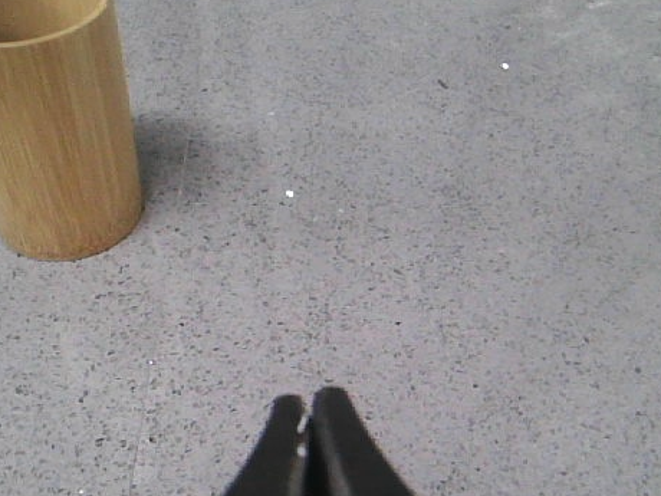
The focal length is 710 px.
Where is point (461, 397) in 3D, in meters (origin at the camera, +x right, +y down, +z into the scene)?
(0.061, 0.069, 0.331)

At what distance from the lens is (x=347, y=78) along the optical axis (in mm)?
486

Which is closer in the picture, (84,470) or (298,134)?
(84,470)

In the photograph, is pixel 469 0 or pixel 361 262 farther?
pixel 469 0

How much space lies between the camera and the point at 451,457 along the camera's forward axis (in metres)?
0.311

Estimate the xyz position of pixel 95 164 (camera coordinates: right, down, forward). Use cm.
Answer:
(-10.8, -3.8, 32.4)

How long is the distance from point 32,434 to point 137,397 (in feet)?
0.148

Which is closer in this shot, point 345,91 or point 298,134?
point 298,134

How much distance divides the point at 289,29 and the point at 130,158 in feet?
0.709

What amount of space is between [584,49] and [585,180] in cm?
14.6

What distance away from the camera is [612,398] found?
1.111 ft

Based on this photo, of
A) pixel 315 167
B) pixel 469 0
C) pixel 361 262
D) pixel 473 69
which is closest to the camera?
pixel 361 262

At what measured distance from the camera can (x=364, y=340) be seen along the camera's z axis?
0.347m

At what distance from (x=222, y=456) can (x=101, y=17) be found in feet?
0.617

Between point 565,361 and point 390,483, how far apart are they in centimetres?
28.8

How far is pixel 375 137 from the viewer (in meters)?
0.448

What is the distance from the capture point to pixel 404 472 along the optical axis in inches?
12.00

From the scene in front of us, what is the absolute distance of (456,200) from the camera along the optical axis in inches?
16.43

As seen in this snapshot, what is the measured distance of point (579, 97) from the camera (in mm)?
494

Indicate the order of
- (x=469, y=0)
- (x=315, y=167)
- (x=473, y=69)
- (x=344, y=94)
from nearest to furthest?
1. (x=315, y=167)
2. (x=344, y=94)
3. (x=473, y=69)
4. (x=469, y=0)

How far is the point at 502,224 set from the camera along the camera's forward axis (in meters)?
0.407

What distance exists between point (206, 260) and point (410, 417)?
5.20 inches

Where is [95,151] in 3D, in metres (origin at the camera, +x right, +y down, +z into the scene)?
(-0.107, -0.044, 0.319)
